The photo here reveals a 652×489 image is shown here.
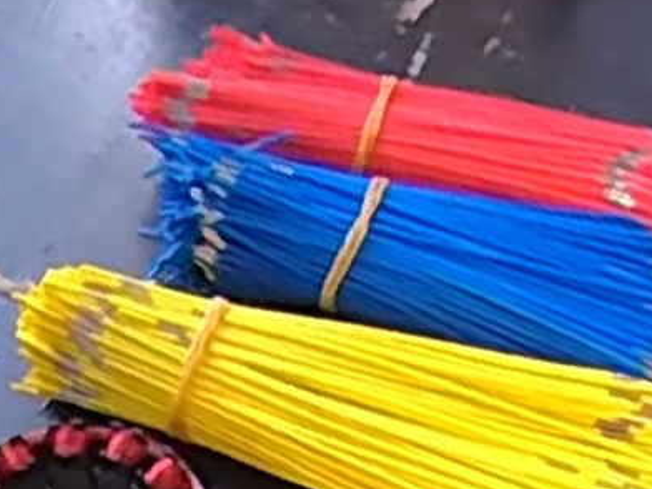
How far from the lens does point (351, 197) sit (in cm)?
53.1

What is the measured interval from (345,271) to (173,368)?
81 mm

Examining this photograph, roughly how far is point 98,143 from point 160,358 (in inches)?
7.27

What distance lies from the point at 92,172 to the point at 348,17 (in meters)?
0.188

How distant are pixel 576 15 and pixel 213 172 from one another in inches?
11.37

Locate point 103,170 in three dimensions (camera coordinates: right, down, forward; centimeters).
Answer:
(-10.2, -3.4, 60.0)

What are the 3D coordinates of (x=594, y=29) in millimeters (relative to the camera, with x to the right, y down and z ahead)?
(146, -117, 728)

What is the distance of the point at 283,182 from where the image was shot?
0.530m

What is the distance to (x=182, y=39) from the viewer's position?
2.318 feet

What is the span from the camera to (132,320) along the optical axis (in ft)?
1.548

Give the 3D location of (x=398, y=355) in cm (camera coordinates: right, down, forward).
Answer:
(2.6, 4.0, 47.4)

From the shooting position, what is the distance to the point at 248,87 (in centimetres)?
59.1

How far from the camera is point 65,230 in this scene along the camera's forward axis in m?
0.561

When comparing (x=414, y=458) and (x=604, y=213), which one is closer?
(x=414, y=458)

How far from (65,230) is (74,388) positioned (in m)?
0.110

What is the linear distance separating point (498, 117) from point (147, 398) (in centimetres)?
21.3

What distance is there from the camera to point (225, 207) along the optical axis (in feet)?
1.696

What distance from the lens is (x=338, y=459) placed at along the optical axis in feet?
1.472

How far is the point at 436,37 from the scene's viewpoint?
0.705m
